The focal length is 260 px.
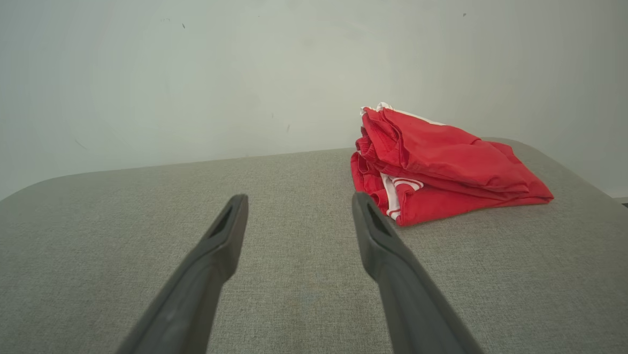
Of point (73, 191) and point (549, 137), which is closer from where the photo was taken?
point (73, 191)

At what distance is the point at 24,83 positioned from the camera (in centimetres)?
57.3

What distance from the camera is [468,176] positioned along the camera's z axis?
0.266 m

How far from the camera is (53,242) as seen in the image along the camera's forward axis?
311 millimetres

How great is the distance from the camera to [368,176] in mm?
335

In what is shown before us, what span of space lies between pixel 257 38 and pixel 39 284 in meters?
0.495

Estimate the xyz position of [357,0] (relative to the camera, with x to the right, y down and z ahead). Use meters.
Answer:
(0.080, -0.323, 0.475)

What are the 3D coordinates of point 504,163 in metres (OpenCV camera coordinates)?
(0.212, -0.015, 0.293)

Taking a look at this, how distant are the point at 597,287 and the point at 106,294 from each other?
0.429 meters

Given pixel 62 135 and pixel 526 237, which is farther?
pixel 62 135

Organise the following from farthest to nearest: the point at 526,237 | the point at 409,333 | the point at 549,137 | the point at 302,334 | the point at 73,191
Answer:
1. the point at 549,137
2. the point at 73,191
3. the point at 526,237
4. the point at 302,334
5. the point at 409,333

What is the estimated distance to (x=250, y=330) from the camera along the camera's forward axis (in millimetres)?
205

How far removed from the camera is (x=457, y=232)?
0.866 ft

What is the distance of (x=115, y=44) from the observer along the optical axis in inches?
20.75

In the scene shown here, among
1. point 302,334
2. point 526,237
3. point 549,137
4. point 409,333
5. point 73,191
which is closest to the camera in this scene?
point 409,333

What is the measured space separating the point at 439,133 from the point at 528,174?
10.6 centimetres

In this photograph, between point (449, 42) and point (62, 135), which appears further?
point (62, 135)

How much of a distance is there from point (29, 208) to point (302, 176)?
0.455 m

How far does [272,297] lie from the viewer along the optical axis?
225 millimetres

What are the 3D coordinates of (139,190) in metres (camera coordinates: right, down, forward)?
(-0.267, 0.022, 0.396)

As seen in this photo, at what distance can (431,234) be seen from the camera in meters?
0.264

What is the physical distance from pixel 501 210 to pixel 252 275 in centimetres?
26.8

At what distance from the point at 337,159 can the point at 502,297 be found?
0.272 m
